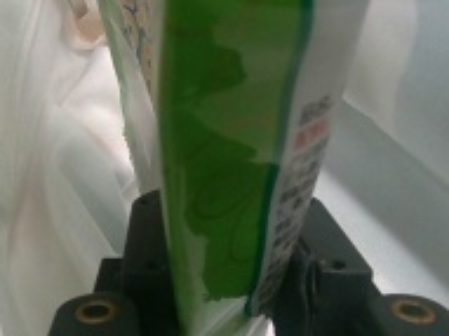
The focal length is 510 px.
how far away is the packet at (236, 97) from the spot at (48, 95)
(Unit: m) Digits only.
0.184
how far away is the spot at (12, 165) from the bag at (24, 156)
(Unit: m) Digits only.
0.011
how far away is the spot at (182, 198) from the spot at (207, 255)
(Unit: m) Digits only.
0.011
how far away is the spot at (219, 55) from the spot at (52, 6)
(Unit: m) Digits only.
0.201
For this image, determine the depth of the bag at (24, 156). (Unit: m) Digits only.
0.189
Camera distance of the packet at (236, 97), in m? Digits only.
0.052
